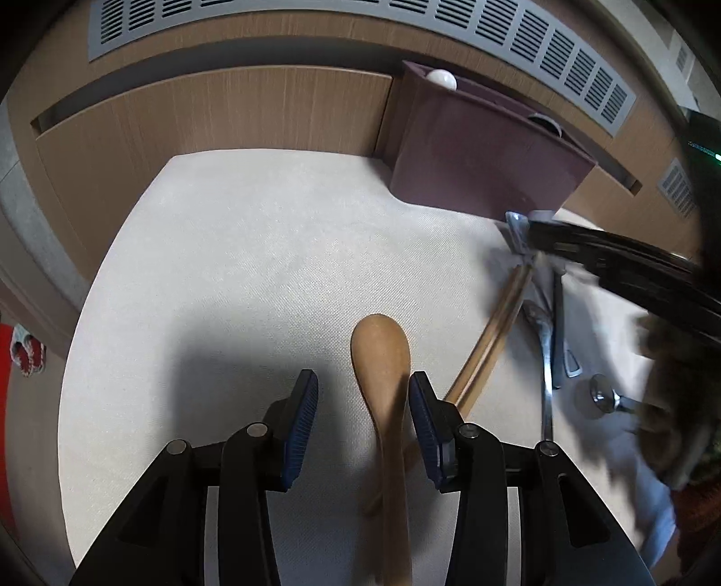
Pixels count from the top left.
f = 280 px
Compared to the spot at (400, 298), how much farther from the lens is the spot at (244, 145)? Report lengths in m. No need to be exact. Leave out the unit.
0.05
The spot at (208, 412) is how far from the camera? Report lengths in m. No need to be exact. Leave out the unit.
0.11
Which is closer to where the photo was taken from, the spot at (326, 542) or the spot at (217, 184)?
spot at (326, 542)
